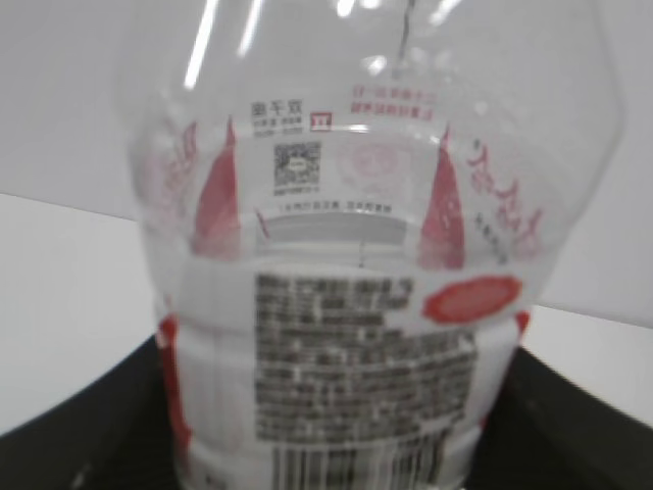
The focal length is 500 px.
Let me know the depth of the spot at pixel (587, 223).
around 382mm
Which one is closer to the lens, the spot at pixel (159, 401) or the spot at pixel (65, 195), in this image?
the spot at pixel (159, 401)
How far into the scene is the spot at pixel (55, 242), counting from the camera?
around 432mm
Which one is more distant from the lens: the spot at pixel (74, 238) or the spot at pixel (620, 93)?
the spot at pixel (74, 238)
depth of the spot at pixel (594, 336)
around 397mm
